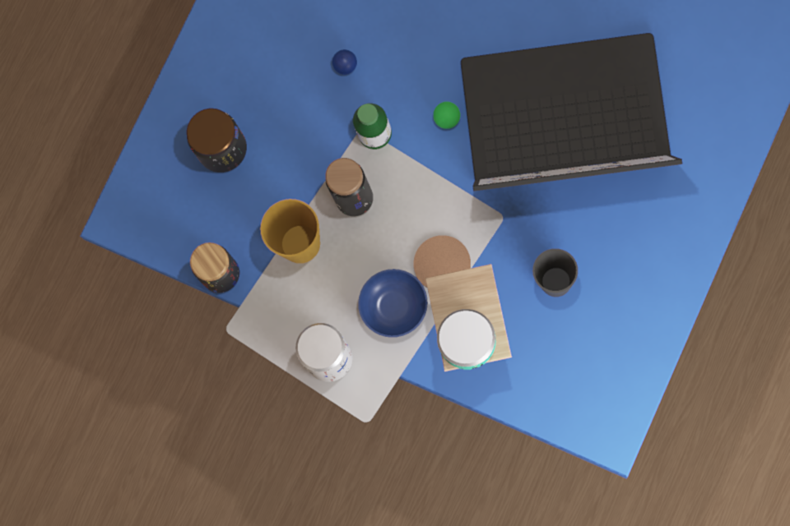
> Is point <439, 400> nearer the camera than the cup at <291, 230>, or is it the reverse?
I'd say the cup at <291, 230>.
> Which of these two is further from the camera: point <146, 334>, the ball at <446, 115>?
Point <146, 334>, by depth.
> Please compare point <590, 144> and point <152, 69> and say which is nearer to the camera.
Point <590, 144>, by the look of it.
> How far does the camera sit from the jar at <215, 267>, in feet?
That's 9.6 ft.
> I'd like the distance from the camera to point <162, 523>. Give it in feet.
It's roughly 12.0 ft from the lens.
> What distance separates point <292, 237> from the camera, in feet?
Estimated at 9.9 ft.
